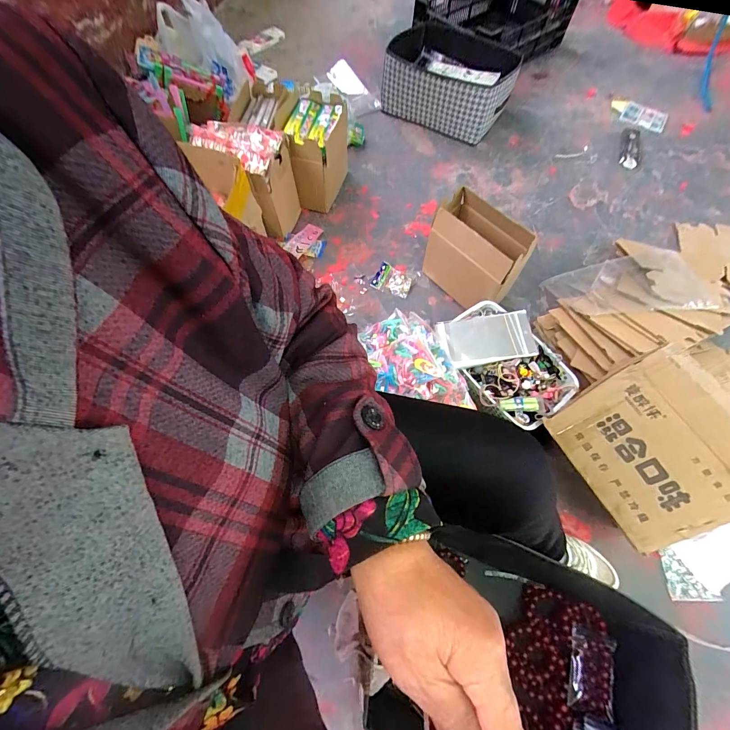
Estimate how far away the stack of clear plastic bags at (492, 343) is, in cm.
77.5
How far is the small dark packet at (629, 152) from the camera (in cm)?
123.7
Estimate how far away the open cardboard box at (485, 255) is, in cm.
88.3
